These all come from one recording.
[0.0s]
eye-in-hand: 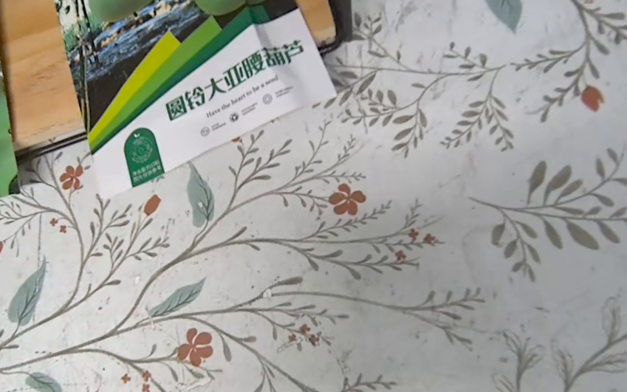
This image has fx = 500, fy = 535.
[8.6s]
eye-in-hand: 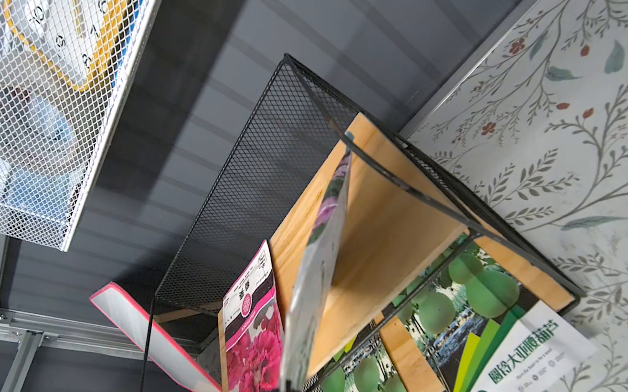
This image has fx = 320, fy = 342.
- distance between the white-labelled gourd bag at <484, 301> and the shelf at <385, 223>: 15 centimeters
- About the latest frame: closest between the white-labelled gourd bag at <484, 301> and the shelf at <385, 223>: the shelf
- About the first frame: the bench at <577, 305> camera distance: 20 centimeters
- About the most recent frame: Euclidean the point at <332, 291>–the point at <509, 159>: 24 centimeters
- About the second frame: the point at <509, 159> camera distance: 36 centimeters
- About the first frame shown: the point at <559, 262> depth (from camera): 21 centimeters
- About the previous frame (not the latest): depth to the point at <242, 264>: 22 centimeters
